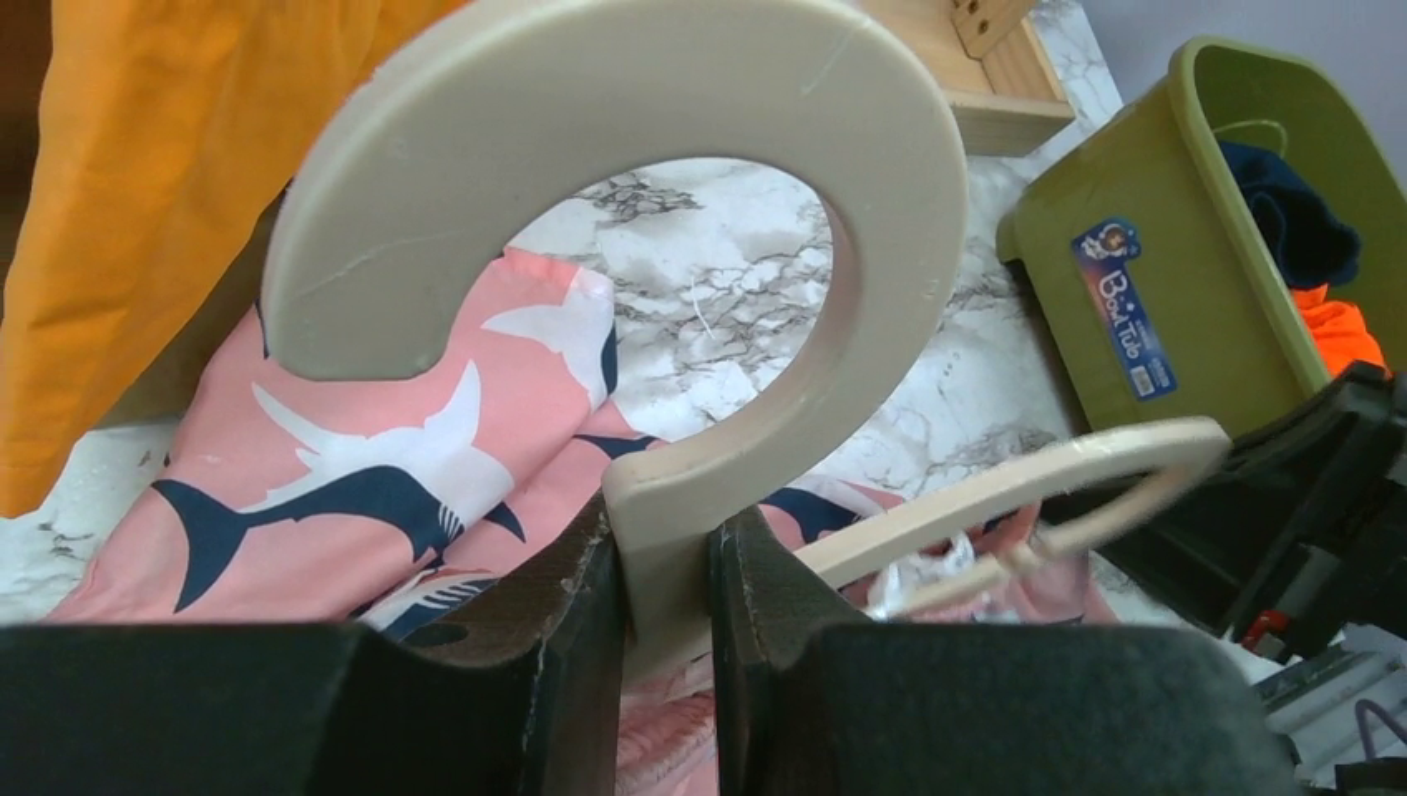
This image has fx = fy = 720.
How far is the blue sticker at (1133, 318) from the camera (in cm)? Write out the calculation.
True size: about 12.1 cm
Opposite edges: (1098, 224), (1162, 395)
Size in the image = sqrt((1162 - 1098)^2 + (395 - 224)^2) = 183 px
Depth = focal length * true size / size in the image = 720 * 12.1 / 183 = 47.6 cm
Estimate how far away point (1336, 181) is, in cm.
56.4
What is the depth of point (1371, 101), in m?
0.616
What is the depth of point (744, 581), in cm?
9.3
